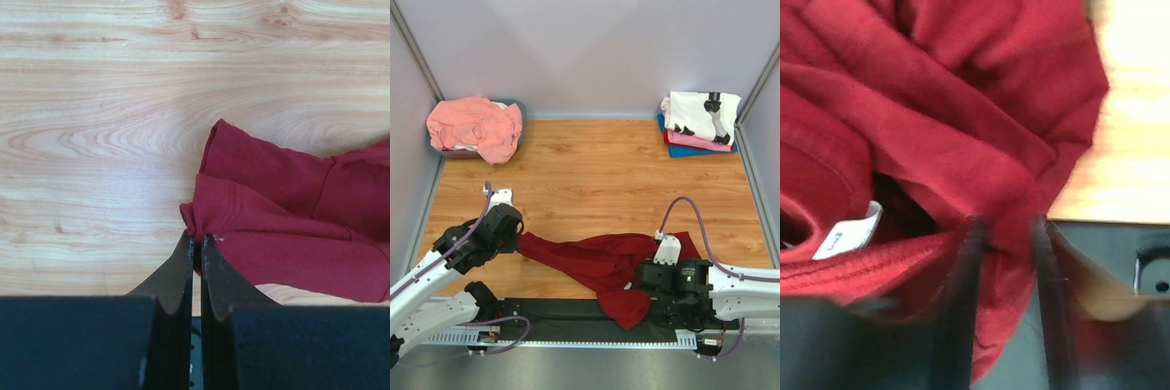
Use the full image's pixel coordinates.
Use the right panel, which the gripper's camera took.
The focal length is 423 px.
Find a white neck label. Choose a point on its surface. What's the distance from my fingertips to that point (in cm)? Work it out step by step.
Where the fingertips would meet: at (1009, 230), depth: about 14.9 cm
White neck label: at (848, 232), depth: about 15.1 cm
Ahead = object depth - fingertip depth = 15.1 - 14.9 = 0.2 cm
Right of the fingertips: about -5.8 cm
Down from the fingertips: about 0.1 cm
Total distance = sqrt(ahead^2 + right^2 + down^2) = sqrt(0.2^2 + (-5.8)^2 + 0.1^2) = 5.8 cm
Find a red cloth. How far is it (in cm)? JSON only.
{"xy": [941, 78], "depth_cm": 15.3}
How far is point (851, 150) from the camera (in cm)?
14.8
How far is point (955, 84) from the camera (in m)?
0.15
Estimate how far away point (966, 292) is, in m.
0.10
